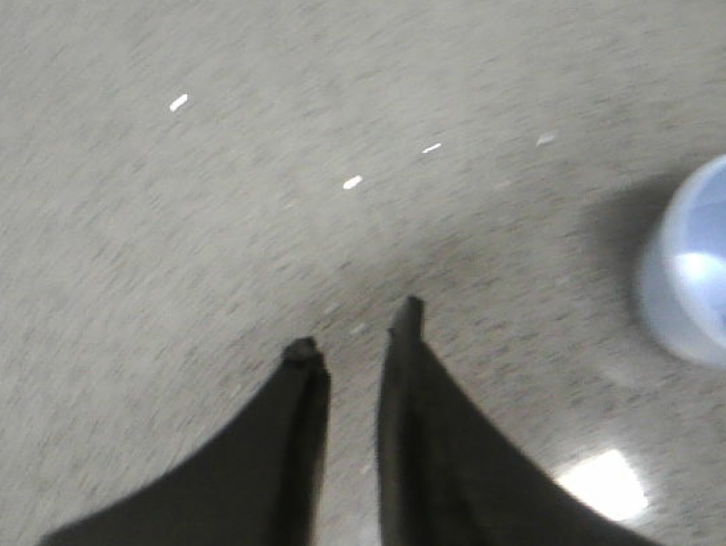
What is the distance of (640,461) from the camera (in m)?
0.303

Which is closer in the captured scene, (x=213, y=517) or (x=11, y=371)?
(x=213, y=517)

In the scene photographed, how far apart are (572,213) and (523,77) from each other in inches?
3.16

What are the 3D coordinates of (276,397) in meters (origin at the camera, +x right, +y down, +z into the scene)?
(-0.012, 0.018, 0.094)

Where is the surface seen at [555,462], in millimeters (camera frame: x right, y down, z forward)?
(89, 88, 309)

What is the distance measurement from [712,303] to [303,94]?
238 millimetres

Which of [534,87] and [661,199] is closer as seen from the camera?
[661,199]

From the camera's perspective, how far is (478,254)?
334mm

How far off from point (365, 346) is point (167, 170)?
0.153 m

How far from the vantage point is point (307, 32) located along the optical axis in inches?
14.83

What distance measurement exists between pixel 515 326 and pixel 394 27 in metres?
0.182

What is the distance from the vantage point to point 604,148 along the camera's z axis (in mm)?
335

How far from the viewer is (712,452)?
29.9 cm

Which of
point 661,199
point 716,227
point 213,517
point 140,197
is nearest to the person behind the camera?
point 213,517

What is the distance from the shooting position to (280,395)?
0.095 m

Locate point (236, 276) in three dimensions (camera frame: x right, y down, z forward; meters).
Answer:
(-0.068, 0.002, 0.352)

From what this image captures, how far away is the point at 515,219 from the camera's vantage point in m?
0.334

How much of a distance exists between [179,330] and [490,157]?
190 mm

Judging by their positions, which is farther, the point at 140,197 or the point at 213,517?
the point at 140,197

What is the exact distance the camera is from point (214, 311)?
350 mm

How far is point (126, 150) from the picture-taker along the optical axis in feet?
1.243

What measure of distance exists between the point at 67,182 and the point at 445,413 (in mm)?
352

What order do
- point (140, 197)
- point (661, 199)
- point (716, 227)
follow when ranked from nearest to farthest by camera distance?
1. point (716, 227)
2. point (661, 199)
3. point (140, 197)
